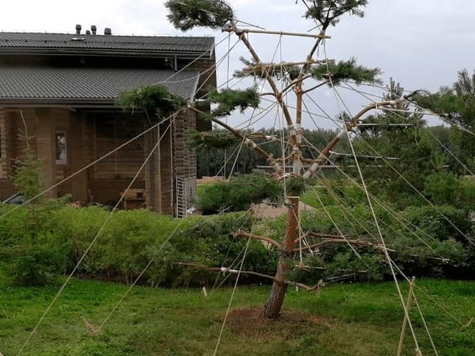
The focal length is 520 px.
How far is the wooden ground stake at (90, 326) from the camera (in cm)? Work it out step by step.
Edge pixels: (81, 319), (100, 330)
Actual size: about 23.1 cm
Apparent size = sqrt((100 - 81)^2 + (330 - 319)^2) = 22 px
Distance = focal length * actual size / apparent size = 520 * 23.1 / 22 = 546.0 cm
